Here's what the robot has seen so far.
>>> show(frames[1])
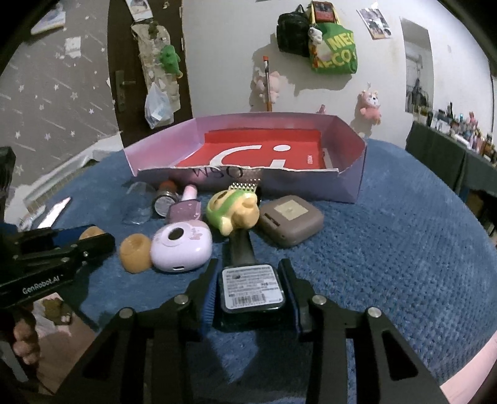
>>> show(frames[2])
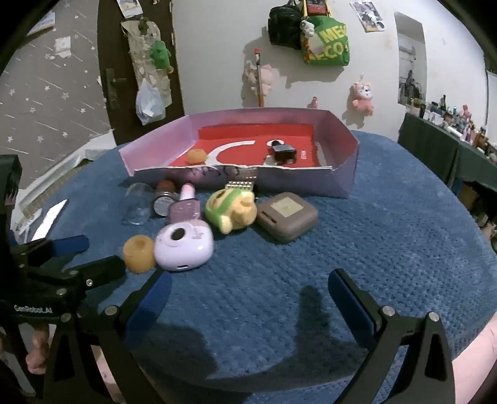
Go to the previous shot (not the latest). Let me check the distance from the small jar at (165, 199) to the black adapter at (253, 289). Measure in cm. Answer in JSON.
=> {"result_cm": 14.3}
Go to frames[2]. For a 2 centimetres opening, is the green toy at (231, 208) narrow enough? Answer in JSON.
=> {"result": false}
